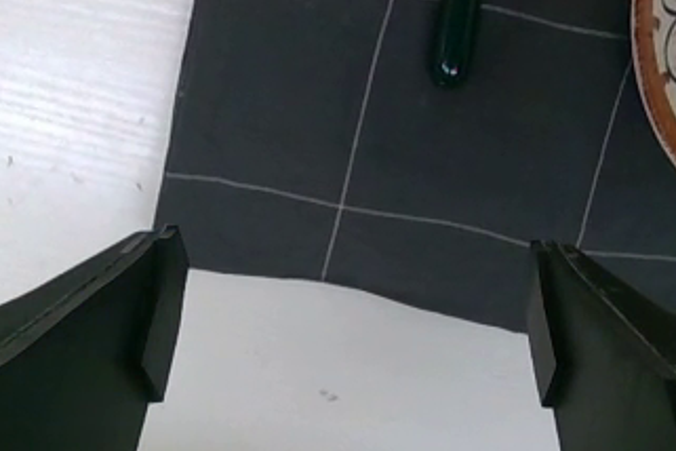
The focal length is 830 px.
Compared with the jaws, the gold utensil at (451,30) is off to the right.
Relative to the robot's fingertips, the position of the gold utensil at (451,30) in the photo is higher.
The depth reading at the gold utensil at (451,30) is 30.6 cm.
